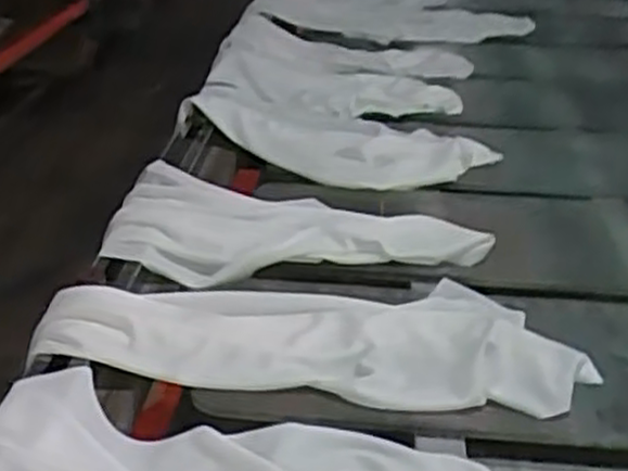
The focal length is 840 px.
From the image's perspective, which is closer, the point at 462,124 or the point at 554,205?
the point at 554,205

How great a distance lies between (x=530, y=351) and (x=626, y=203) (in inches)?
14.33

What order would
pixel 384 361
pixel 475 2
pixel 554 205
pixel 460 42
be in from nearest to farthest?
pixel 384 361, pixel 554 205, pixel 460 42, pixel 475 2

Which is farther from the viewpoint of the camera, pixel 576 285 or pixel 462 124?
pixel 462 124

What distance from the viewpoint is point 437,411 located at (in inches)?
26.41

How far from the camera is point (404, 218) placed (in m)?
0.952

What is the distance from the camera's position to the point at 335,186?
1.068 metres

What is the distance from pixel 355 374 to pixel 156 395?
18.21 inches

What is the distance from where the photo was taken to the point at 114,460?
23.46 inches

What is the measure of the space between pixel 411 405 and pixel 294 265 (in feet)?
0.788

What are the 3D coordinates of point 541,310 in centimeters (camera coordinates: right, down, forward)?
(21.7, 7.2, 80.9)

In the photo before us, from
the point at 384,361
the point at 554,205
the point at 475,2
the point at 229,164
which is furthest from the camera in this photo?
the point at 475,2

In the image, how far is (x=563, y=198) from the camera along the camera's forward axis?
110.3cm

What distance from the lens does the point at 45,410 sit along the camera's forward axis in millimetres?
628

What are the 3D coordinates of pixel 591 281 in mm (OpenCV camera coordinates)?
(282, 47, 864)

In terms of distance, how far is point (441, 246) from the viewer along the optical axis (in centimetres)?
87.3

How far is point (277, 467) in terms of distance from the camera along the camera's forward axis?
60.1 centimetres

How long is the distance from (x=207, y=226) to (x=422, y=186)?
0.302 meters

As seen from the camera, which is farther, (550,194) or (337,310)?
(550,194)

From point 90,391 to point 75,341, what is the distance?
51 mm

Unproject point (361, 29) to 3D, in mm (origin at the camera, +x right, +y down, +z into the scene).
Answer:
(98, -424, 1743)

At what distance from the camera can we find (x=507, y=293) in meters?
0.864

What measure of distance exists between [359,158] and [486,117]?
1.030ft
